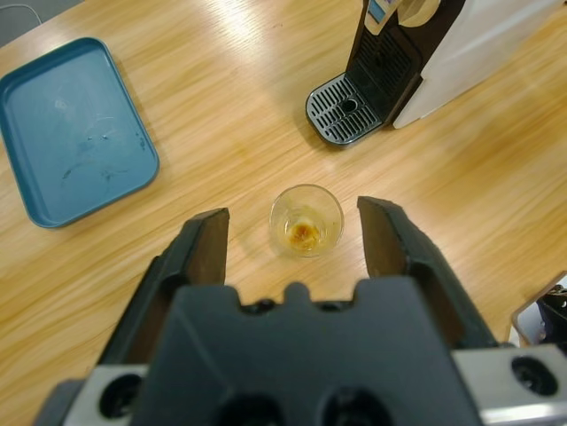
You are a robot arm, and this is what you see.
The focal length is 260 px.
**Question:** how far away is the tumbler at <307, 221> from the camera in this shot
[1] 217 mm
[2] 332 mm
**Answer:** 2

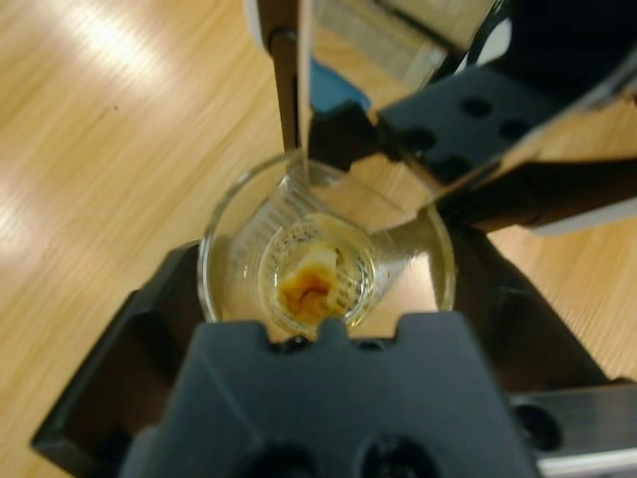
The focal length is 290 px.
**Question:** how far away is point <82, 26> from the camera in this shot
[1] 819 mm
[2] 98 mm
[3] 404 mm
[4] 199 mm
**Answer:** 4

